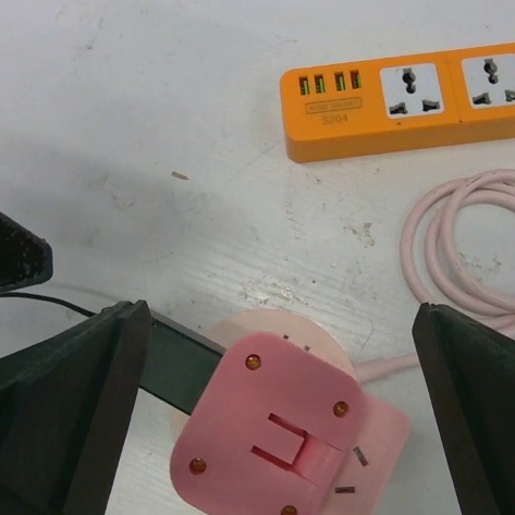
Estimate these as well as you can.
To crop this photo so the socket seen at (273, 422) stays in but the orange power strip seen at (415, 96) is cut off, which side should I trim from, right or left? right
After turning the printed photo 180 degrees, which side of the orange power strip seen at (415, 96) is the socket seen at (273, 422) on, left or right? right
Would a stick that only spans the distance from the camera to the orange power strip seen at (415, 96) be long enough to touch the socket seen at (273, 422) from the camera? yes
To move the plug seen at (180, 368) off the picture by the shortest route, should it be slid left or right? left
